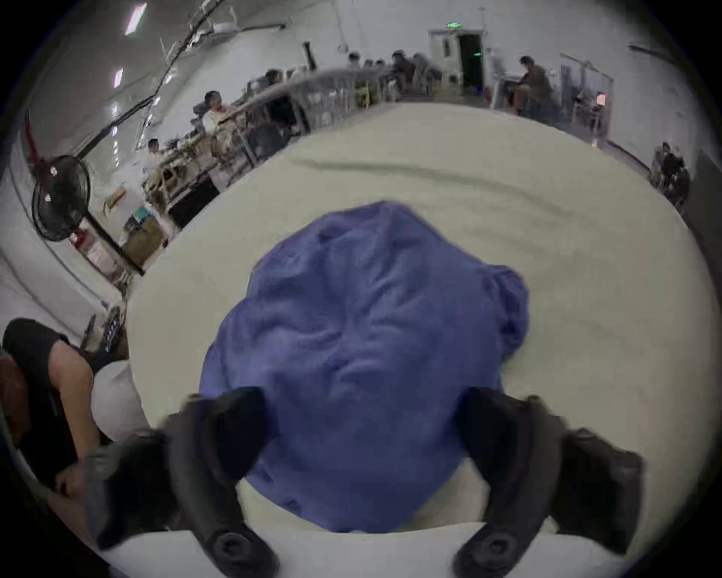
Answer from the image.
distant one of point (404, 134), point (536, 286): point (404, 134)
est. distance point (466, 240) to point (436, 179) (cm): 13
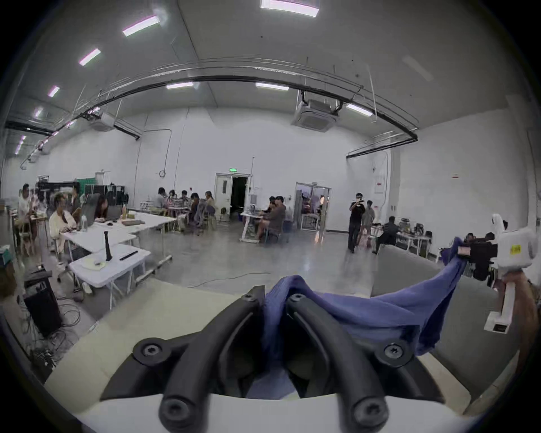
distant one of point (256, 137), point (177, 256): point (256, 137)
est. distance point (225, 87) to point (174, 236) (cm): 561
